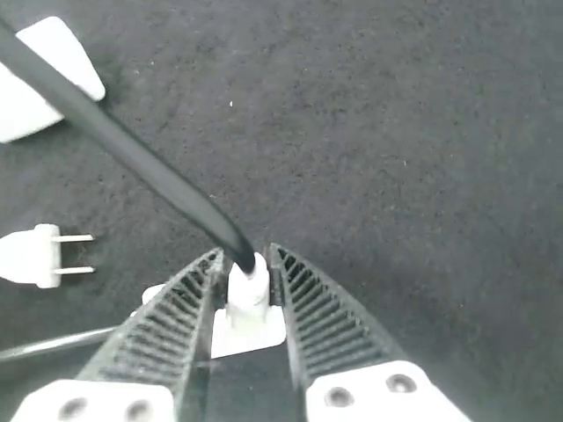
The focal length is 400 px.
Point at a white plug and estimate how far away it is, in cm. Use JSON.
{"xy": [30, 254], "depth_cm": 15.0}
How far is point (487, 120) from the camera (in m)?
0.175
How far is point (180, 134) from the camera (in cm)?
17.0
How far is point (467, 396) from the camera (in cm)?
16.1
